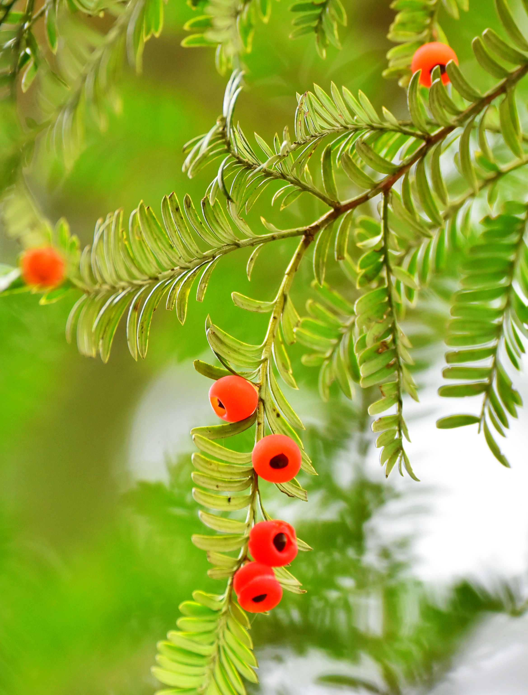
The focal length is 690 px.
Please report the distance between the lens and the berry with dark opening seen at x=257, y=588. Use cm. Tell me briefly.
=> About 13.3 centimetres from the camera.
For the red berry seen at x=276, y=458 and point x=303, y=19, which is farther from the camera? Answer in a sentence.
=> It's point x=303, y=19.
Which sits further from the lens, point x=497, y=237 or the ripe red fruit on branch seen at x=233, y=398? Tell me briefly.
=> Farther: point x=497, y=237
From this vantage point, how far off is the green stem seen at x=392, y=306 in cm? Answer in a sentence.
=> It's about 15.3 centimetres away.
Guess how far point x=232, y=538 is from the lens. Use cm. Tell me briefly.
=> 14.3 centimetres.
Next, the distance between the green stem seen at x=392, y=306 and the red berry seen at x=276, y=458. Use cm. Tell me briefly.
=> About 4.4 centimetres, straight-line.
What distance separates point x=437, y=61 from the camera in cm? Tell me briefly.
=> Looks like 16.6 centimetres.
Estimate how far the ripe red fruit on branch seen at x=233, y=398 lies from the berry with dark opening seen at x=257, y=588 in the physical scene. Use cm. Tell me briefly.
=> Roughly 3.7 centimetres in a straight line.
